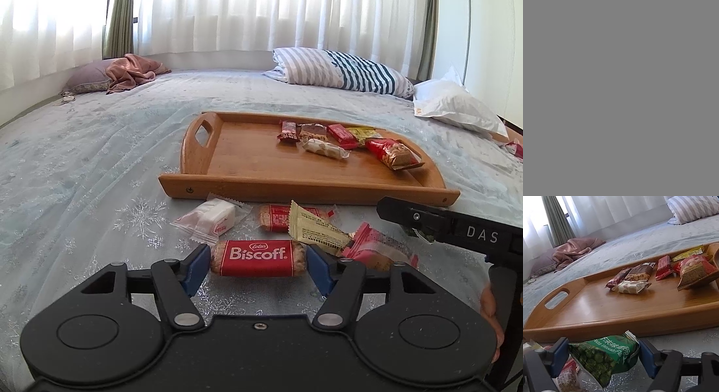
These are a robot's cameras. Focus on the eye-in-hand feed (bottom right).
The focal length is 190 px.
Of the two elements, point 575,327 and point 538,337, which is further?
point 538,337

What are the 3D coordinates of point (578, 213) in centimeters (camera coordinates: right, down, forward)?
(-41.4, -82.7, 175.5)

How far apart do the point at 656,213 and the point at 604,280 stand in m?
1.36

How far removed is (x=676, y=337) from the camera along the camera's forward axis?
18.3cm

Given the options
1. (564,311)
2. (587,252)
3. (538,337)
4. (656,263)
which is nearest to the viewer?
(538,337)

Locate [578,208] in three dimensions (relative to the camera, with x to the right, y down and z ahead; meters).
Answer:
(-0.418, -0.870, 1.730)

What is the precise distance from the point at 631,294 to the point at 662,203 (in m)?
1.48

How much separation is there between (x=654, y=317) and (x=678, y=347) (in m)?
0.04

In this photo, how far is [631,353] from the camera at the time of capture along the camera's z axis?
126mm

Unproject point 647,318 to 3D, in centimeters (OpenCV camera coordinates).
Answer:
(2.8, 2.5, 19.2)

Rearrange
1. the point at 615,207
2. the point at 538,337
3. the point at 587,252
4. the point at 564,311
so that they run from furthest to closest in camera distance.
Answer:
the point at 615,207 → the point at 587,252 → the point at 564,311 → the point at 538,337

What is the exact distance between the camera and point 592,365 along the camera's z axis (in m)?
0.12

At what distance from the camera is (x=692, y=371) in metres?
0.09

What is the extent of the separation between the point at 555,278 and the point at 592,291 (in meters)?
0.53

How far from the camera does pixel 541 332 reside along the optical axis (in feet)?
0.86

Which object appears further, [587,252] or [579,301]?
[587,252]

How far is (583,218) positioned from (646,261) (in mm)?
1576

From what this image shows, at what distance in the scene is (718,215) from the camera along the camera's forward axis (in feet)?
2.99

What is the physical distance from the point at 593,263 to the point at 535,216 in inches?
44.59

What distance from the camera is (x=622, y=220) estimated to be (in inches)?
66.38

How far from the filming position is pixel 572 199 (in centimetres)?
168.7

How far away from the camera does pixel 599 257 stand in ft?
3.16

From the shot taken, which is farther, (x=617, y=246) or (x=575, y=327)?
(x=617, y=246)
